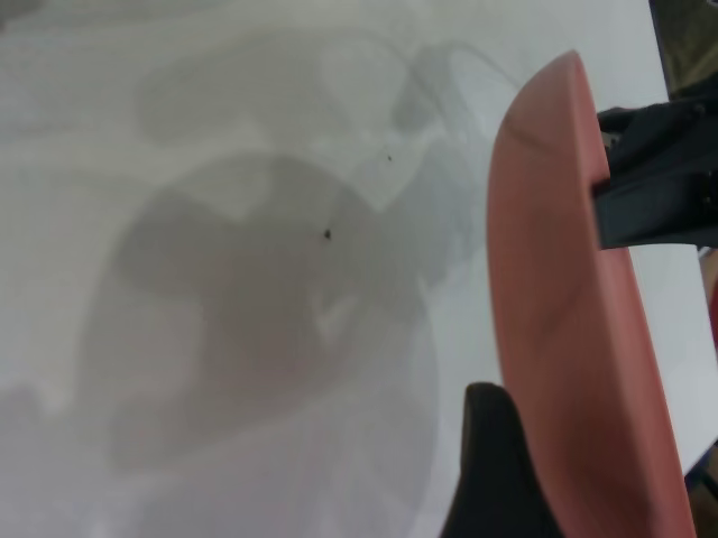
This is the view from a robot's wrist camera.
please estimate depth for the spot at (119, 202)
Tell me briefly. 263 millimeters from the camera.
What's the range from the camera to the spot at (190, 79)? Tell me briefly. About 293 millimeters.
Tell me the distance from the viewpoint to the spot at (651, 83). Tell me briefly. Roughly 665 millimeters from the viewpoint.
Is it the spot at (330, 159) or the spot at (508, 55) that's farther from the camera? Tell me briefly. I think the spot at (508, 55).
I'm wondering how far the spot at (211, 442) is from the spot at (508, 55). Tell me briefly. That's roughly 342 millimeters.
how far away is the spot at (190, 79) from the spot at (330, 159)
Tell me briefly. Roughly 81 millimeters in a straight line.
